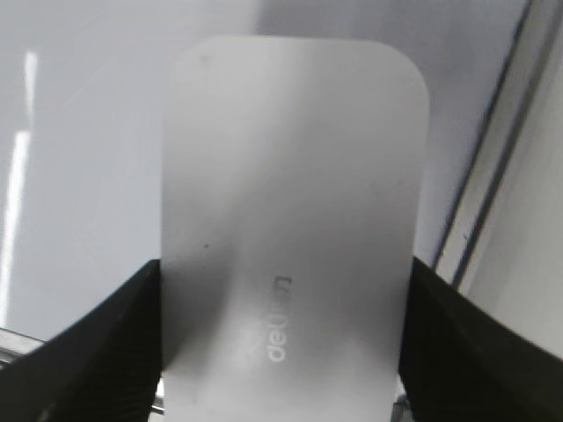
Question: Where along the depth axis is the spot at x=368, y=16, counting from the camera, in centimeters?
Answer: 18.4cm

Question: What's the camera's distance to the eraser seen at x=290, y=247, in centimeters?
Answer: 10.1cm

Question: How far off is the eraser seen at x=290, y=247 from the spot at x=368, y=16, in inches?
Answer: 4.9in

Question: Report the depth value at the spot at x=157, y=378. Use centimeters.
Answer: 10.4cm

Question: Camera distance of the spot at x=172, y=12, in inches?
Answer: 7.6in

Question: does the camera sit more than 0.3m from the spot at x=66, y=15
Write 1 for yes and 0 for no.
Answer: 0

